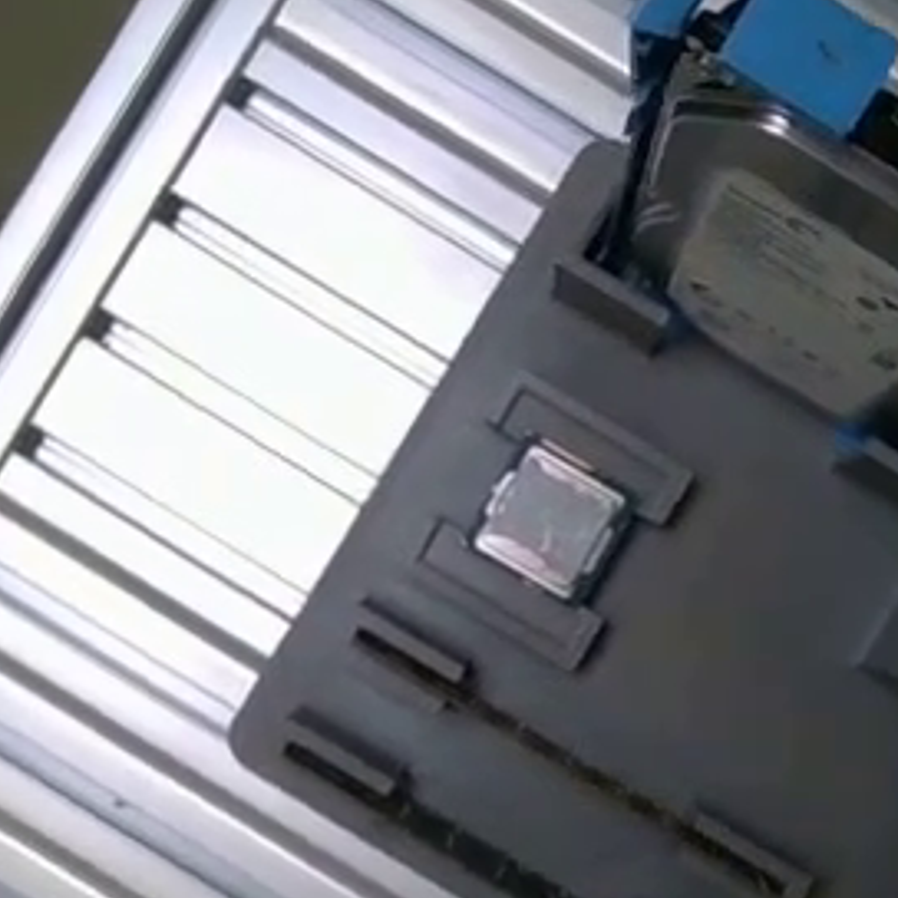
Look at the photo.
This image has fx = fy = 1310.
Q: How far should the jaws open to grab the small silver chip at column 552, row 516?
A: 3.5 cm
Q: What distance separates the small silver chip at column 552, row 516 from the camera?
A: 35.7 cm
Q: Give me the depth of the grey parts holder at column 572, row 675.
A: 36.9 cm
